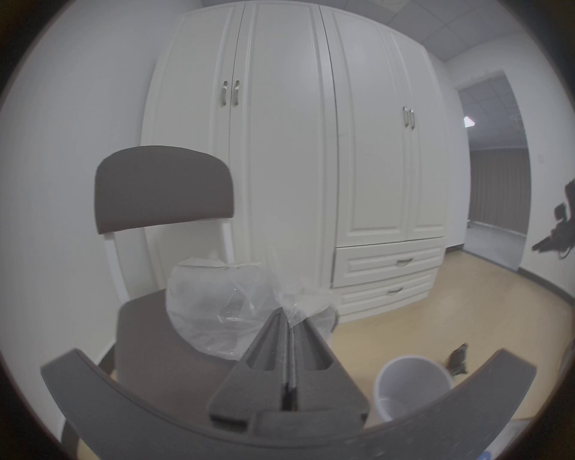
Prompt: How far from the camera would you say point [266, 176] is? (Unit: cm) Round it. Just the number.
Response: 53

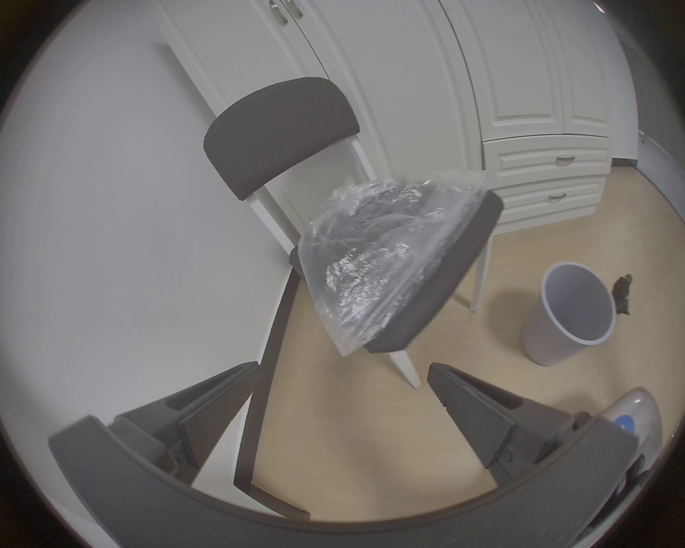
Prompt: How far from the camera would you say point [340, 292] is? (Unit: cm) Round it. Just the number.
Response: 22

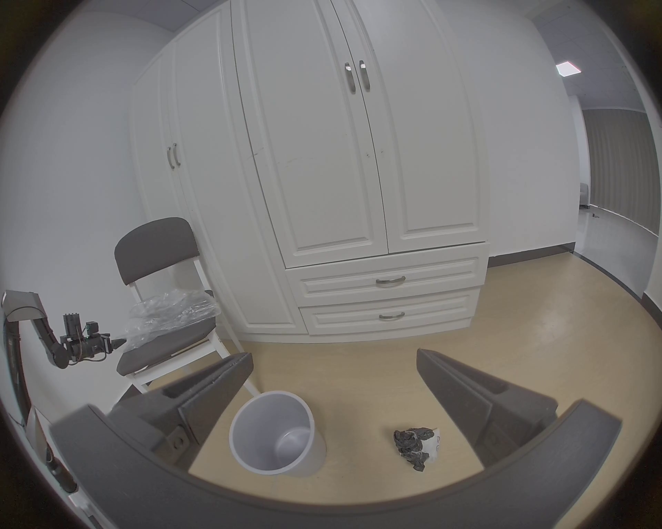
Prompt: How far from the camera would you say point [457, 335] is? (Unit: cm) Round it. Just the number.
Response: 71

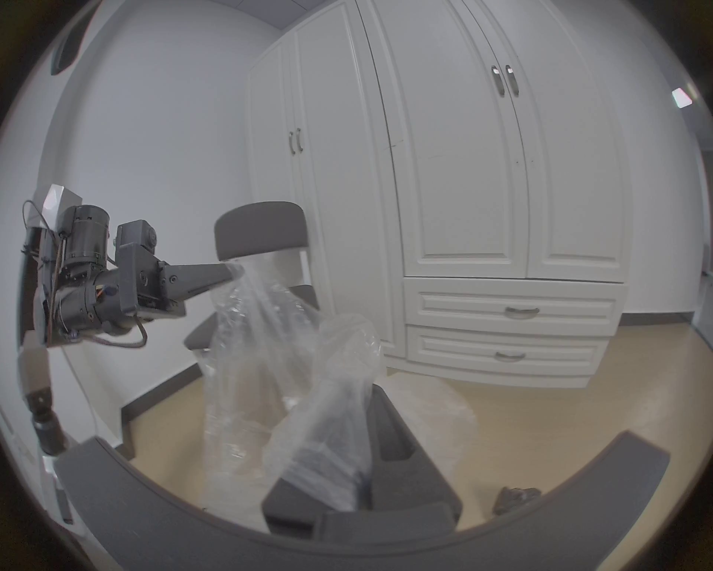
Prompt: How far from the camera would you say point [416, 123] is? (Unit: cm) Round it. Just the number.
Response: 47

